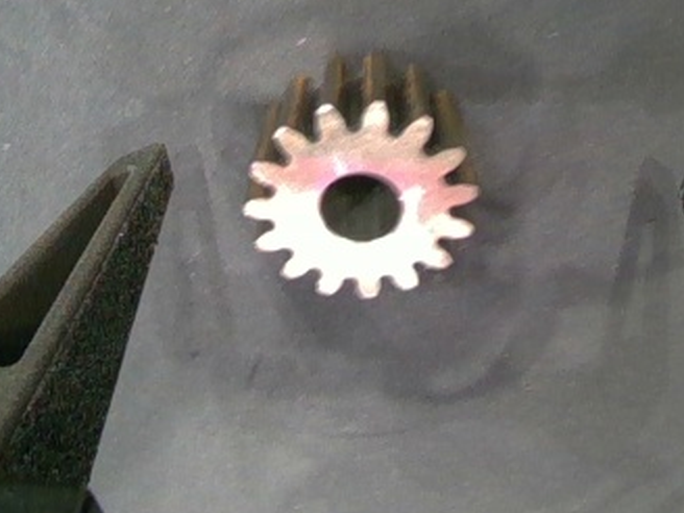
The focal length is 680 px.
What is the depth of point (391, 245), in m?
0.129
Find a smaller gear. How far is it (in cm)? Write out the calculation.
Location: (359, 194)
Endpoints: (254, 158), (476, 194)
Span in pixels = √((476 − 254)² + (194 − 158)²) = 225 px
True span ≈ 4.1 cm
Depth = focal length × true span / span in pixels = 680 × 4.1 / 225 = 12.4 cm
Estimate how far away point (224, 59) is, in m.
0.133
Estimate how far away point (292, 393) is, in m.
0.184
